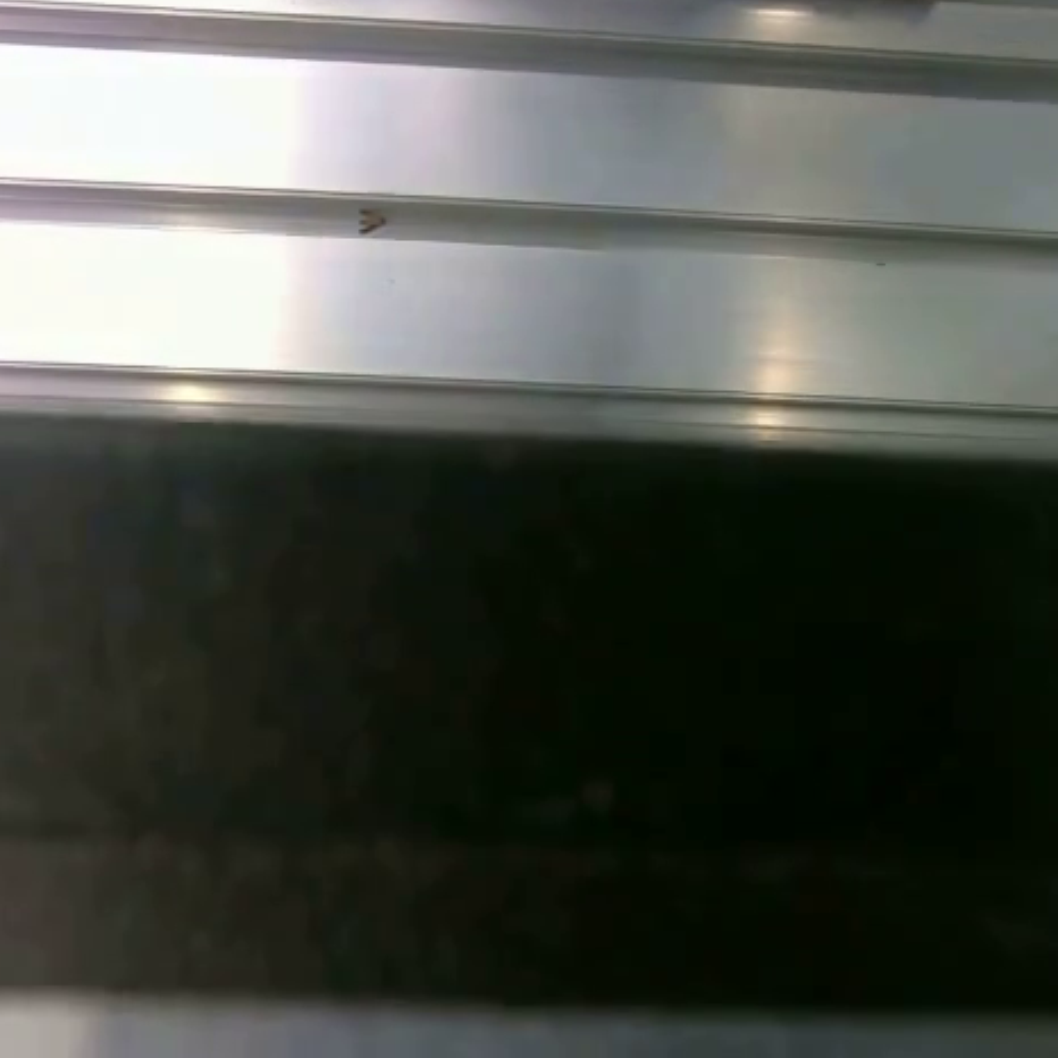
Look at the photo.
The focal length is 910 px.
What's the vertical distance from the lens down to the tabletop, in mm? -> 198 millimetres
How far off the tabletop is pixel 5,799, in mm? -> 65 millimetres
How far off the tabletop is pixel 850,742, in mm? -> 63 millimetres
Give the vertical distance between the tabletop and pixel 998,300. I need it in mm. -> 0 millimetres
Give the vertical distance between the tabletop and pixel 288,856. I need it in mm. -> 65 millimetres
